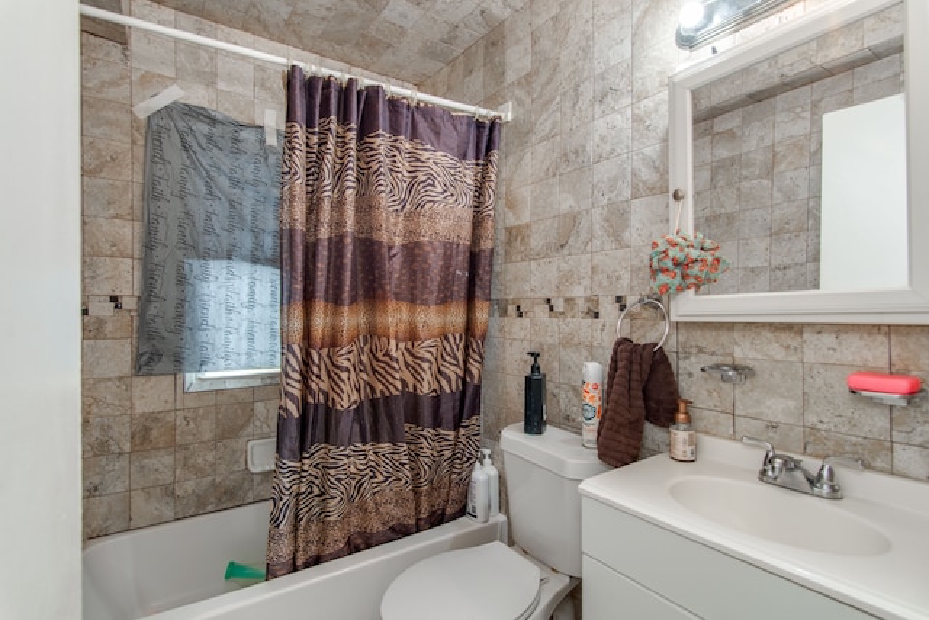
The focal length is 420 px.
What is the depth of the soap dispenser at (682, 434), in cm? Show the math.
Opposite edges: (681, 399), (682, 462)
Physical span ~ 17.3 cm
Apparent span = sqrt((682 - 681)**2 + (462 - 399)**2) = 63 px
Depth = focal length * physical span / apparent span = 420 * 17.3 / 63 = 115.3 cm
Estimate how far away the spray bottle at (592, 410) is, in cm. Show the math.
Opposite edges: (594, 361), (591, 448)
Physical span ~ 28.0 cm
Apparent span = sqrt((594 - 591)**2 + (448 - 361)**2) = 87 px
Depth = focal length * physical span / apparent span = 420 * 28.0 / 87 = 135.2 cm
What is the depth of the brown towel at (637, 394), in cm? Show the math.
Opposite edges: (648, 342), (629, 464)
Physical span ~ 35.7 cm
Apparent span = sqrt((648 - 629)**2 + (464 - 342)**2) = 123 px
Depth = focal length * physical span / apparent span = 420 * 35.7 / 123 = 121.9 cm
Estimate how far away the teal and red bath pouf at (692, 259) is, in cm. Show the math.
Opposite edges: (648, 264), (726, 264)
Physical span ~ 21.3 cm
Apparent span = 726 - 648 = 78 px
Depth = focal length * physical span / apparent span = 420 * 21.3 / 78 = 114.7 cm
